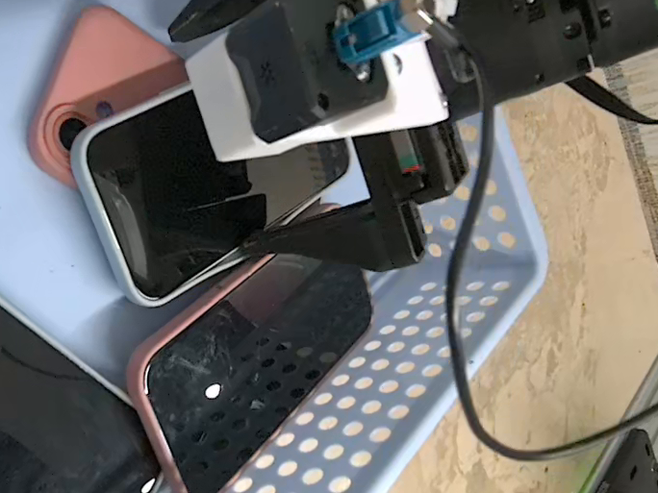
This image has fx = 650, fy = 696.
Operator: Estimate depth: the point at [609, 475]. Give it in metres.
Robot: about 0.536 metres
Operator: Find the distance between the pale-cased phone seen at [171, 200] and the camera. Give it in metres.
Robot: about 0.260 metres
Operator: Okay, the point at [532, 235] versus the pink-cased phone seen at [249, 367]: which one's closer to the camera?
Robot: the pink-cased phone seen at [249, 367]
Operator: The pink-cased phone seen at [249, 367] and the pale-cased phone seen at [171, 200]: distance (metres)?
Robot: about 0.076 metres
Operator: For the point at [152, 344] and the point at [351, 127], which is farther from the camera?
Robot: the point at [152, 344]
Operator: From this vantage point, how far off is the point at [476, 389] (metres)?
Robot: about 0.435 metres
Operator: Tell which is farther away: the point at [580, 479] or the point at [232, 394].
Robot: the point at [580, 479]
